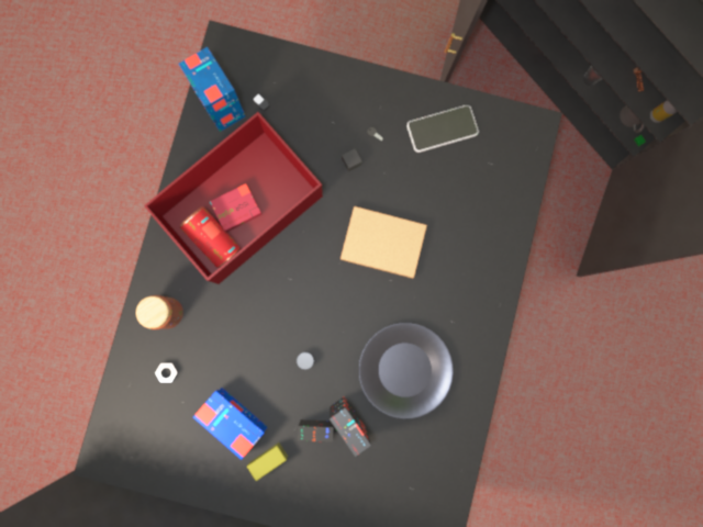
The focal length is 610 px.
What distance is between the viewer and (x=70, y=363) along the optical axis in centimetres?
221.5

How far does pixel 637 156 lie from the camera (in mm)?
2142

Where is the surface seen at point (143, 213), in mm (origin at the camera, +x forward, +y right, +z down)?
(2276, -778, -187)

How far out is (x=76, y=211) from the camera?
2269 mm

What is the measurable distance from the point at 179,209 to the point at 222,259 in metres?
0.17

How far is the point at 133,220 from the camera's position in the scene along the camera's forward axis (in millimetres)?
2272

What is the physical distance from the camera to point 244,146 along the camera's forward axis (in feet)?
4.42

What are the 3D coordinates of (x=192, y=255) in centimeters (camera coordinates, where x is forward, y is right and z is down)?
(128.0, -33.4, -1.7)

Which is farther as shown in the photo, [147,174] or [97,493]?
[147,174]

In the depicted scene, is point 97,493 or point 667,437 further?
point 667,437

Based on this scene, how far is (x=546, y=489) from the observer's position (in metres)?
2.22

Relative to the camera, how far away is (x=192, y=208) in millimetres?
1345

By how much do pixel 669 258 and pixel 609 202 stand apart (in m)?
0.62

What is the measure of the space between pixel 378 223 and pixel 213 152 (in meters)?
0.38

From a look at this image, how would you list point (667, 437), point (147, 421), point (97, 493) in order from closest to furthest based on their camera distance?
1. point (97, 493)
2. point (147, 421)
3. point (667, 437)

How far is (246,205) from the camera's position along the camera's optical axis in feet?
4.33

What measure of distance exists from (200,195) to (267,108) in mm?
248

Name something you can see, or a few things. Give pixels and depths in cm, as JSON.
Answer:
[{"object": "phone", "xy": [442, 129], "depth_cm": 137.4}, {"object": "jar", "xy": [159, 312], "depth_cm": 120.5}, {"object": "block", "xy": [267, 461], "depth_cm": 125.7}, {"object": "box", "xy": [349, 426], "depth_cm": 113.9}]
